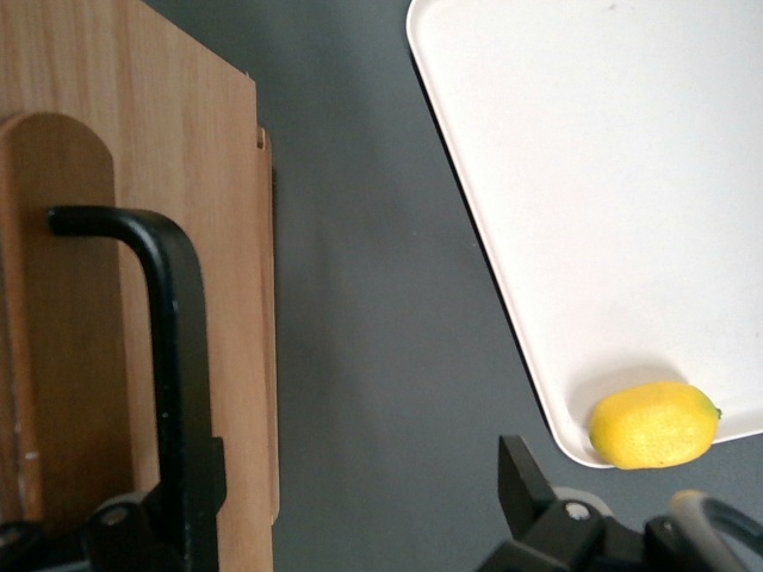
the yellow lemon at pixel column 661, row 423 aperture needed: 5.5 centimeters
